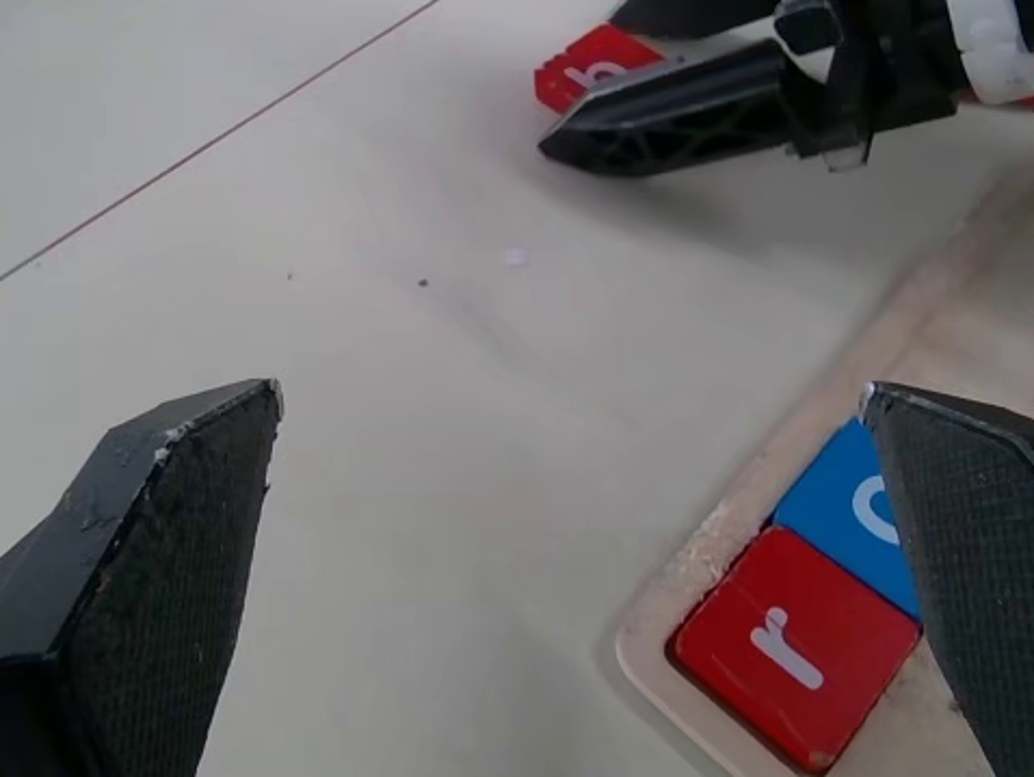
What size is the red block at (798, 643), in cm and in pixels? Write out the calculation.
True span ~ 3.2 cm
Edges: (740, 716), (851, 578)
Span in the image = sqrt((851 - 740)**2 + (716 - 578)**2) = 177 px
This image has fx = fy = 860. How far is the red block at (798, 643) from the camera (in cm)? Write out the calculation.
Distance from the camera = focal length * true span / span in the image = 860 * 3.2 / 177 = 15.5 cm
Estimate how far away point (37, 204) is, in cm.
24.1
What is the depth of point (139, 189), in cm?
24.2
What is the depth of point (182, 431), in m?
0.076
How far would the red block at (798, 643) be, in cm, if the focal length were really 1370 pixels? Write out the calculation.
Distance from the camera = focal length * true span / span in the image = 1370 * 3.2 / 177 = 24.8 cm
